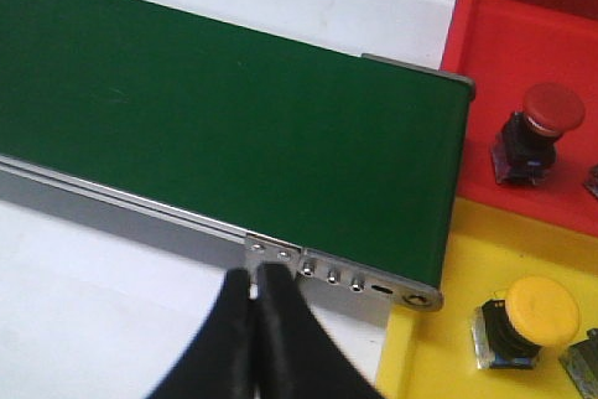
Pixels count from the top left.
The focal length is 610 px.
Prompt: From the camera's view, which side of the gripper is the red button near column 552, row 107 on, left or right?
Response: right

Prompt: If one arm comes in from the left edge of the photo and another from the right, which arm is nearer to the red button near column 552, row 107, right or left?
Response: right

